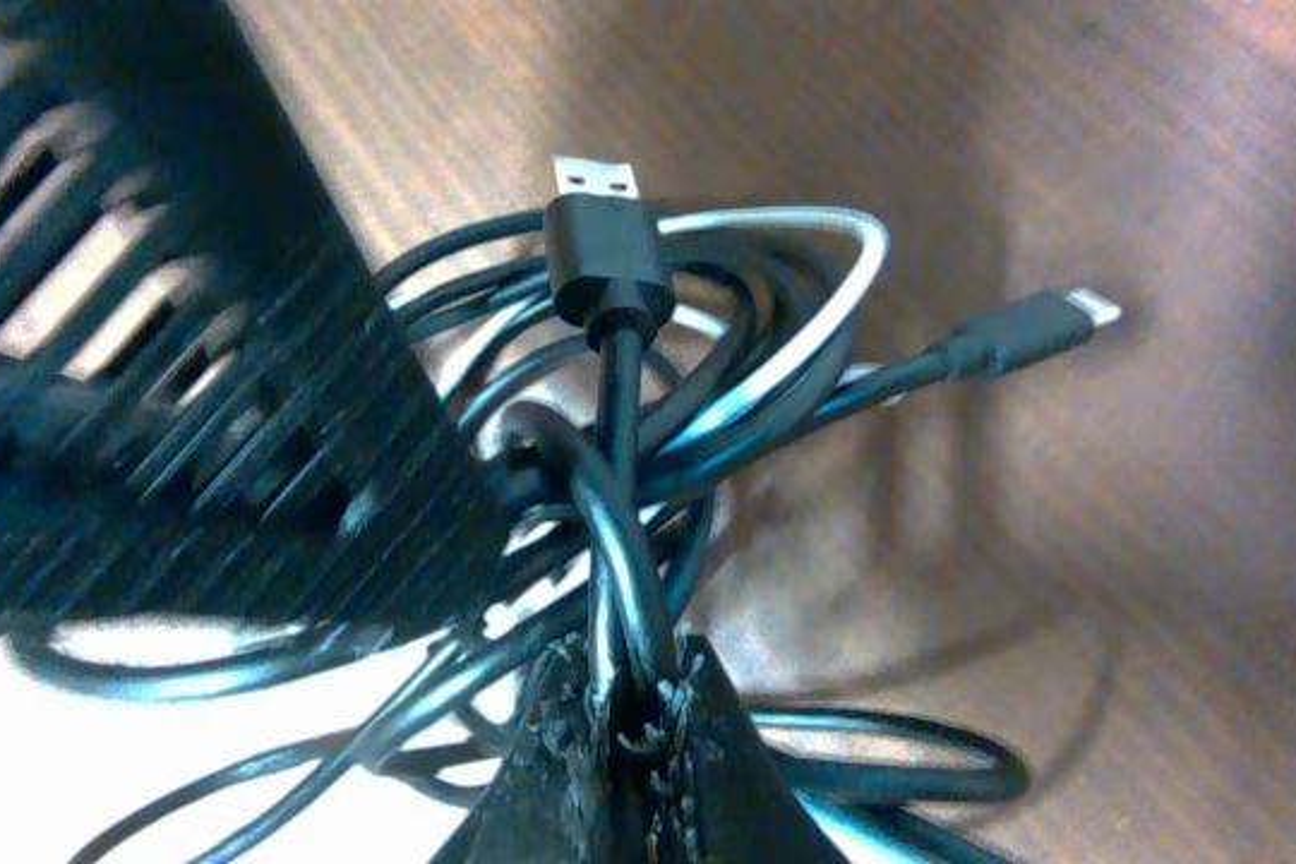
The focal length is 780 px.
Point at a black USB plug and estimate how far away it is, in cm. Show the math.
Position in the image: (608, 267)
Edges: (549, 258), (658, 242)
Apparent span = √((658 - 549)² + (258 - 242)²) = 110 px
True span ≈ 1.7 cm
Depth = focal length × true span / apparent span = 780 × 1.7 / 110 = 12.1 cm
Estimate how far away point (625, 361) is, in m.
0.11
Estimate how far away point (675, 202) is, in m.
0.17
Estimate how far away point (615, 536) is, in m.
0.09
